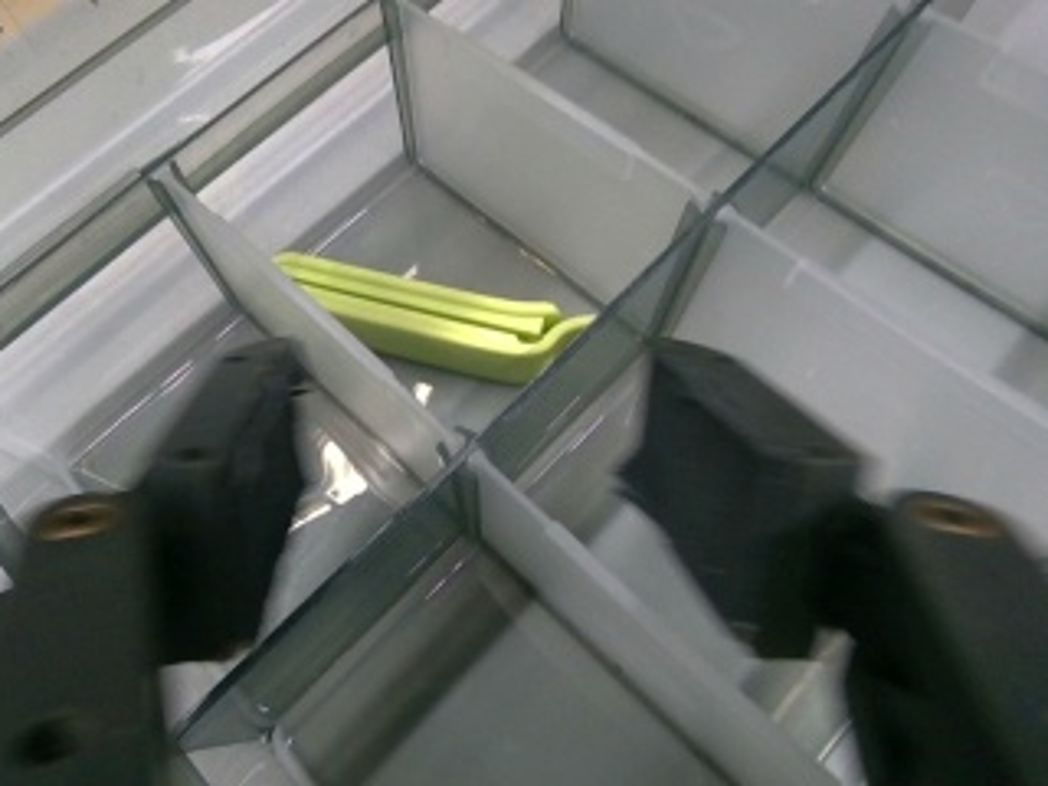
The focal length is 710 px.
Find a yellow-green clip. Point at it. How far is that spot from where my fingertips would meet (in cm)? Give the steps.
Where the fingertips would meet: pixel (485, 405), depth ≈ 11.2 cm
Yellow-green clip: pixel (486, 335), depth ≈ 12.2 cm
Forward = object depth - fingertip depth = 12.2 - 11.2 = 1.0 cm
Right of the fingertips ≈ 0.1 cm
Down from the fingertips ≈ -1.2 cm
Straight-line distance = √(forward² + right² + down²) = √(1.0² + 0.1² + (-1.2)²) = 1.6 cm
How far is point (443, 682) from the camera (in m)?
0.114
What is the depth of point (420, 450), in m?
0.105
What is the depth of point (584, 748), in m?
0.109
